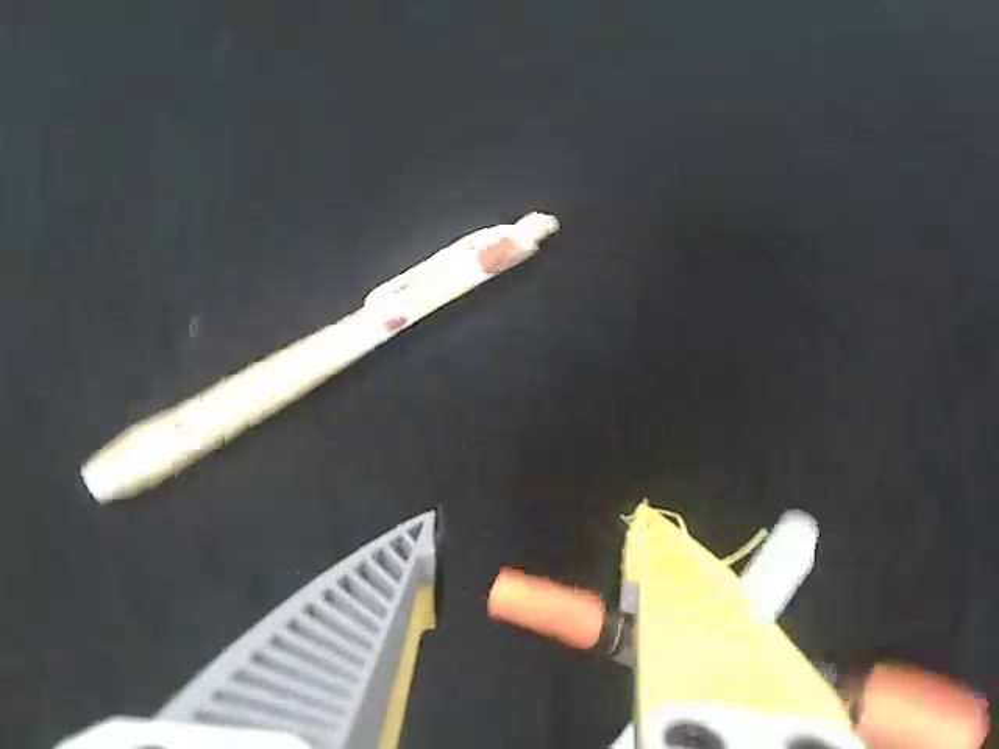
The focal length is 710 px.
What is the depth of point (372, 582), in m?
0.10
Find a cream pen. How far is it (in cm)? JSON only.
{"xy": [312, 362], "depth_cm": 19.4}
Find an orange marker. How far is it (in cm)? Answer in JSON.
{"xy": [547, 607], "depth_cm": 18.9}
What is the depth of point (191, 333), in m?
0.19
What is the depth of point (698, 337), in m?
0.21
